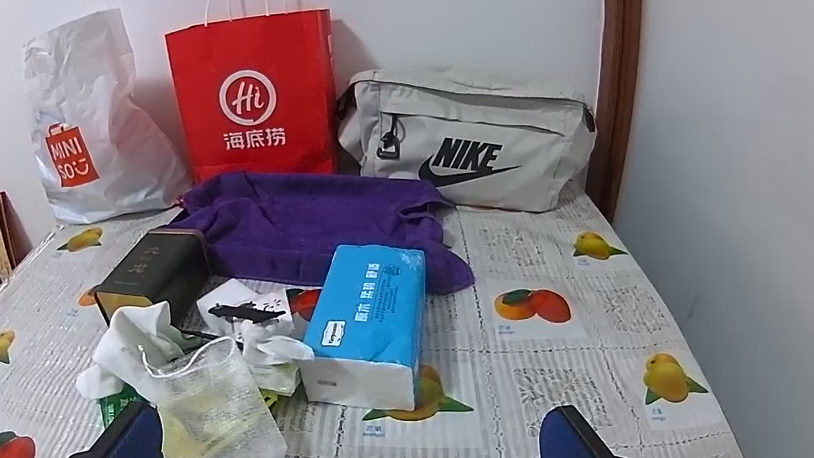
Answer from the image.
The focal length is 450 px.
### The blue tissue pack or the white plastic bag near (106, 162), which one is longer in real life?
white plastic bag

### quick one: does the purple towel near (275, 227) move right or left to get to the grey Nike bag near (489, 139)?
right

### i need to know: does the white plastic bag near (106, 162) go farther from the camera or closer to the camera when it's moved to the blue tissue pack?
closer

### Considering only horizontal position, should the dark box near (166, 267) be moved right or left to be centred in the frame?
right

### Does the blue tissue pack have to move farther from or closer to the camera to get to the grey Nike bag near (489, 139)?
farther

